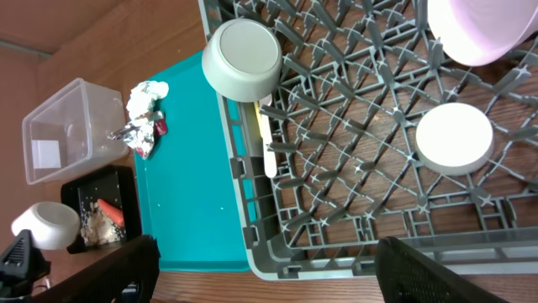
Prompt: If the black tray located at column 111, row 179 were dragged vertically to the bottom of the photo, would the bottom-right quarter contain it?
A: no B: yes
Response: A

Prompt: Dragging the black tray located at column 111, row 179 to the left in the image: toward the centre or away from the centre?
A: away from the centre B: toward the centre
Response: A

